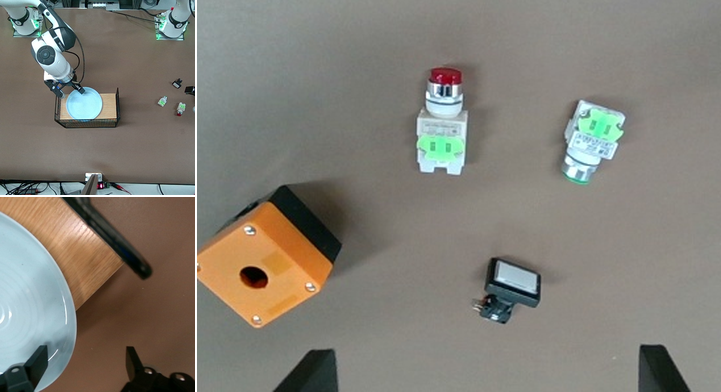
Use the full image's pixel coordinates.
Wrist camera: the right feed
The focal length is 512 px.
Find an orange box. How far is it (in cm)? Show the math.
Position in the image: (266, 259)
Endpoints: (233, 222), (305, 301)
Apparent span = sqrt((305 - 233)**2 + (301 - 222)**2) = 107 px
Physical span ~ 8.2 cm
Depth = focal length * physical span / apparent span = 512 * 8.2 / 107 = 39.2 cm
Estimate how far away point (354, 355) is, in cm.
50.9
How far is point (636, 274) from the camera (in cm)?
48.3
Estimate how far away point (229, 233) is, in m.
0.378
